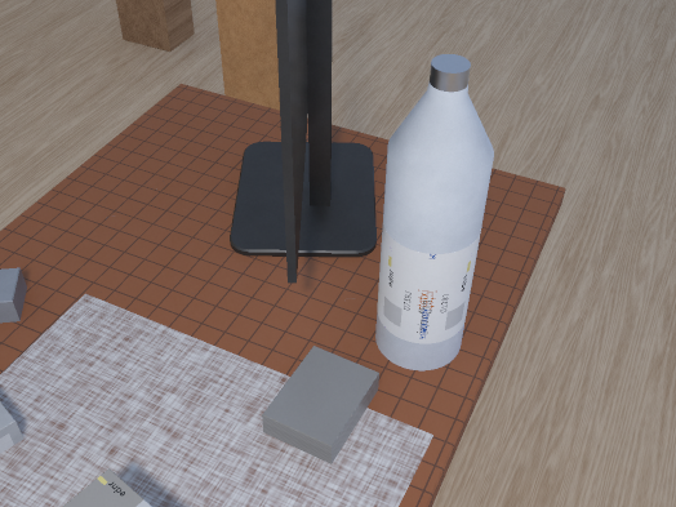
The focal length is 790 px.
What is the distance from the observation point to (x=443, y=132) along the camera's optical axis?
2.025ft

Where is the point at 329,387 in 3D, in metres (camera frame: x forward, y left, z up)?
(0.729, 0.008, -0.123)

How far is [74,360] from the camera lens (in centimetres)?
78.6

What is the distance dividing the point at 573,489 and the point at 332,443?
37.98 inches

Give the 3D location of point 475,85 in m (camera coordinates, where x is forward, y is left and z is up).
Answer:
(2.592, -0.448, 0.547)

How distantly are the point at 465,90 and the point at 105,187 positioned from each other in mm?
549

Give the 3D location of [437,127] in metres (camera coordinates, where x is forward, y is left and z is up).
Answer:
(0.617, -0.078, 0.098)

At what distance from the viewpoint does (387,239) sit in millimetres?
702

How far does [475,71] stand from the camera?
2661 millimetres

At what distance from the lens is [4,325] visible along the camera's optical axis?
0.821 metres

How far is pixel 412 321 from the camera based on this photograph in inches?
29.06

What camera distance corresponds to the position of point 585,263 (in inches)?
77.15

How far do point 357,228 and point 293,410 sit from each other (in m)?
0.282

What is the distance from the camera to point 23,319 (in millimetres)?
828

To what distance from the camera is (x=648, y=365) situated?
5.638 feet
